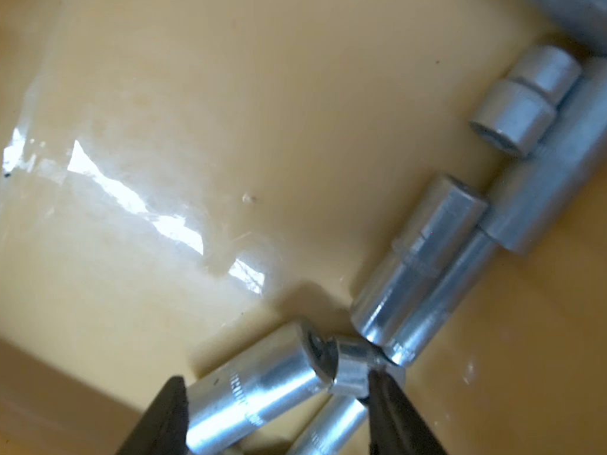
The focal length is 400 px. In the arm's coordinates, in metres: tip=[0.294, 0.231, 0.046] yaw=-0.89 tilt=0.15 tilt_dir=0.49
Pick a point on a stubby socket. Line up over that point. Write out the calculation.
Stubby socket: pixel (256, 402)
Where the gripper would land: (286, 334)
Gap right in the picture ≈ -0.009 m
Gap up in the picture ≈ -0.017 m
Picture right, in the arm's axes = (cos(yaw), sin(yaw)) = (cos(-0.89), sin(-0.89)) = (0.629, -0.777)
Picture up, in the arm's axes = (-sin(yaw), cos(yaw)) = (0.777, 0.629)
Move = gap right × picture right + gap up × picture up = -0.009 × (0.629, -0.777) + (-0.017) × (0.777, 0.629) = (-0.019, -0.004) m
New position = tip + move = (0.294, 0.231) + (-0.019, -0.004) = (0.275, 0.227) m
Length of the move = √((-0.019)² + (-0.004)²) = 0.019 m
Already lined up (within 0.02 m)? 0.019 < 0.02, so yes
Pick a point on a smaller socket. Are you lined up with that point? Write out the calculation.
Smaller socket: pixel (350, 370)
Where the gripper would land: (286, 334)
Gap right in the picture ≈ 0.019 m
Gap up in the picture ≈ -0.010 m
Picture right, in the arm's axes = (cos(yaw), sin(yaw)) = (cos(-0.89), sin(-0.89)) = (0.629, -0.777)
Picture up, in the arm's axes = (-sin(yaw), cos(yaw)) = (0.777, 0.629)
Move = gap right × picture right + gap up × picture up = 0.019 × (0.629, -0.777) + (-0.010) × (0.777, 0.629) = (0.004, -0.021) m
New position = tip + move = (0.294, 0.231) + (0.004, -0.021) = (0.298, 0.210) m
Length of the move = √(0.004² + (-0.021)²) = 0.021 m
Lined up (within 0.02 m)? 0.021 ≥ 0.02, so no
